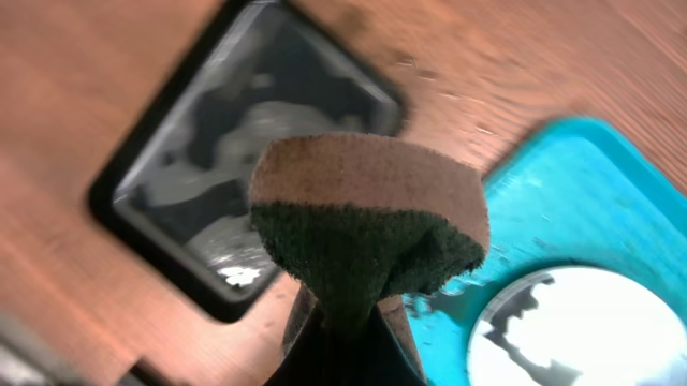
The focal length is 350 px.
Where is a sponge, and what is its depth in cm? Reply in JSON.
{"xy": [368, 209], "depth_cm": 6.5}
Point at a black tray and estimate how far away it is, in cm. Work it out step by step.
Pixel: (268, 84)
Edge pixels: (148, 261), (333, 40)
Apparent size = √((333 - 148)² + (261 - 40)²) = 288 px
Real size ≈ 28.9 cm
Distance = focal length · real size / apparent size = 350 · 28.9 / 288 = 35.1 cm
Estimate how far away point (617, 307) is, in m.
0.33
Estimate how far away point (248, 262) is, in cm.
35.1
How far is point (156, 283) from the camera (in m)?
0.37
